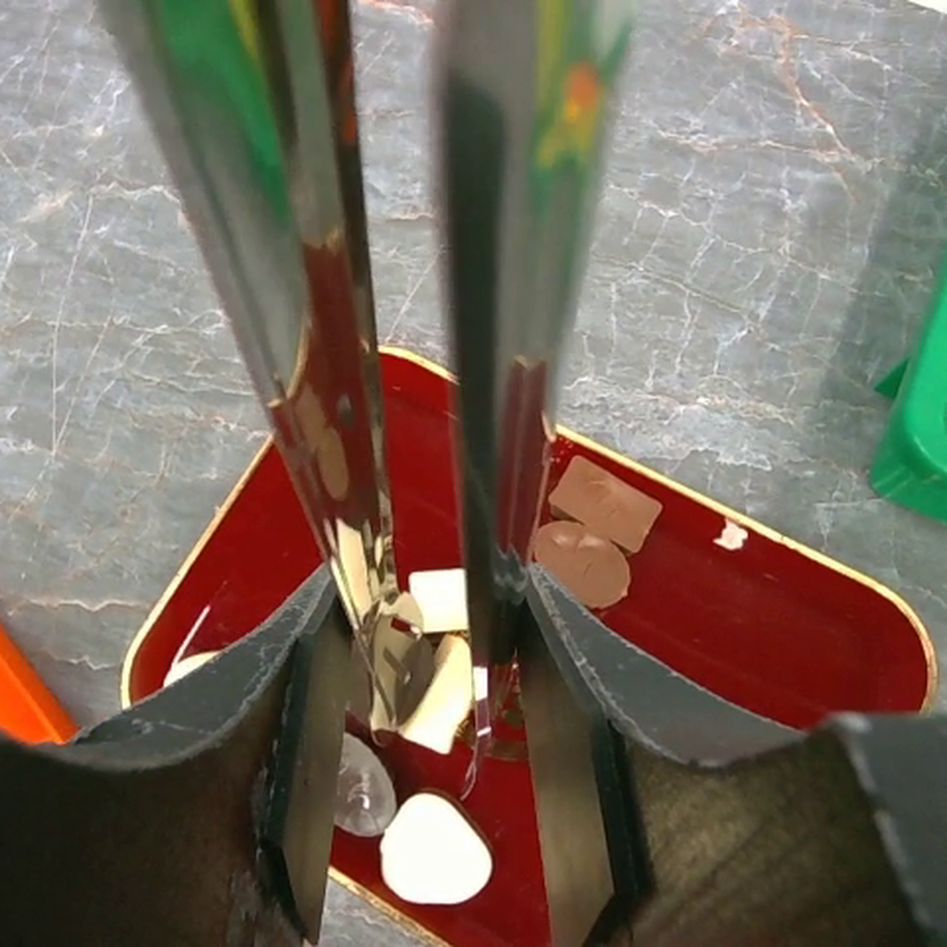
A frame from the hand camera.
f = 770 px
To place a caption next to the round dark brown chocolate near (581, 561) outside the gap between the round dark brown chocolate near (581, 561) and the gripper, should it sit to the right or left of the round dark brown chocolate near (581, 561)?
right
Suppose the right side of the image were blacked out. Would the part of the red tray near (774, 626) be hidden?
yes
